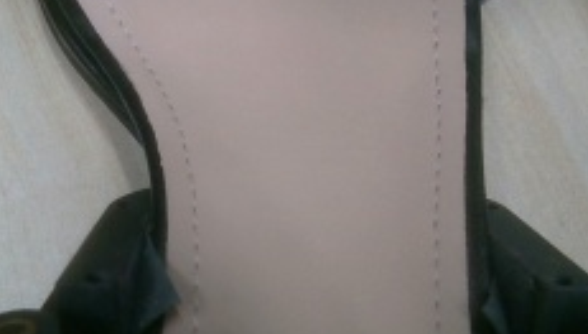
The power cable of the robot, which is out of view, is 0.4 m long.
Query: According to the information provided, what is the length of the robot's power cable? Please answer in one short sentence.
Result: The robot's power cable is 0.4 m long.
Query: How long would a straight line from the spot at pixel (174,174) to the spot at pixel (350,116) be, in cm? A rough figure will do.
Result: 3 cm
Query: What's the camera depth reading for the tan insole seen at (322,116), in cm? A rough figure will do.
Result: 9 cm
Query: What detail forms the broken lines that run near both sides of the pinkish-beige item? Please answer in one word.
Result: Stitching
Query: quick check: the spot at pixel (36,291) or the spot at pixel (174,174) closer to cam?
Result: the spot at pixel (174,174)
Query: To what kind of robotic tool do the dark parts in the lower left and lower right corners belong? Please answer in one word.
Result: Gripper
Query: What's the z-distance of the spot at pixel (350,116) from the camera, in cm? A rough figure will do.
Result: 9 cm
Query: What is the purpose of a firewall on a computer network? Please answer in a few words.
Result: Blocking unauthorised network traffic
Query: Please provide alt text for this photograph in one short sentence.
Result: A flat, pinkish-beige item with dark edges lies on a pale surface.
